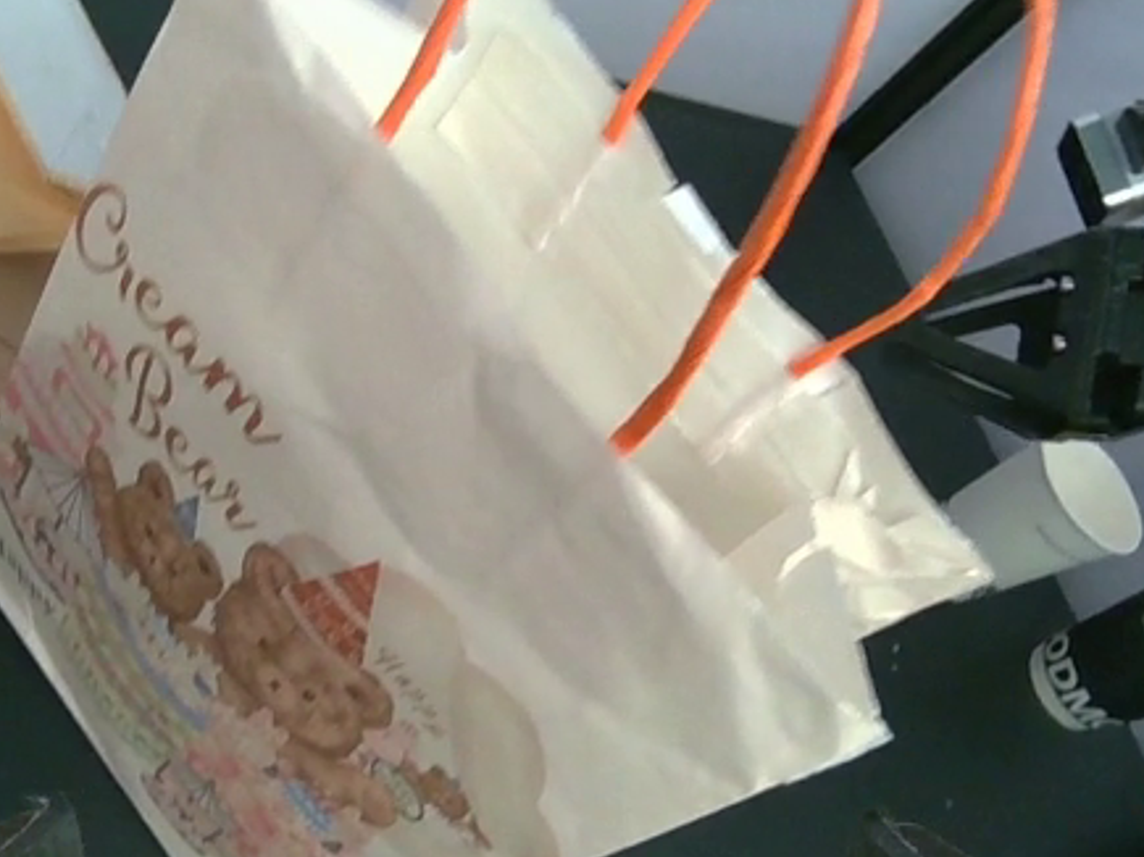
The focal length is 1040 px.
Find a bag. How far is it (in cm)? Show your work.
Position in the image: (395, 648)
Edge pixels: (141, 74), (660, 831)
Apparent span = √((660 − 141)² + (831 − 74)²) = 918 px
Physical span ≈ 20.3 cm
Depth = focal length × physical span ÷ apparent span = 1040 × 20.3 ÷ 918 = 23.0 cm
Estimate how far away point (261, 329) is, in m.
0.23
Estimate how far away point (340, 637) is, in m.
0.26
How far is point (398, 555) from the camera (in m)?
0.23
